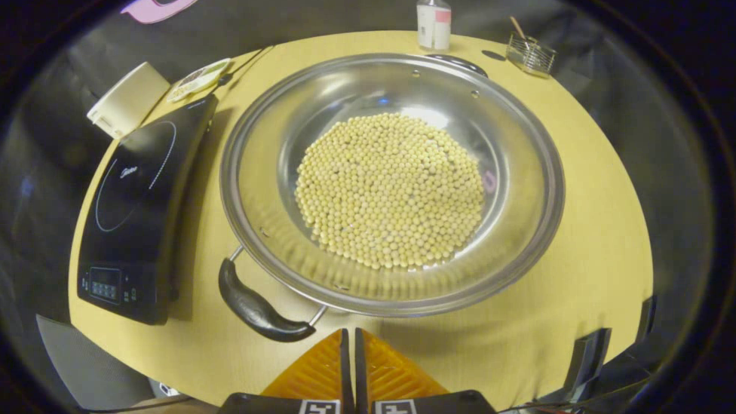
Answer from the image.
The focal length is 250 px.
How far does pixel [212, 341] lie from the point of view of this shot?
Approximately 172 mm.
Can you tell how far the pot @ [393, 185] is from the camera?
About 223 mm.
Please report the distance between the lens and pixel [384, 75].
Around 235 mm.
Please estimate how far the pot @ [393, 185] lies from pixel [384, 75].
Roughly 146 mm.
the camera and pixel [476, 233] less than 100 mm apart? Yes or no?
no
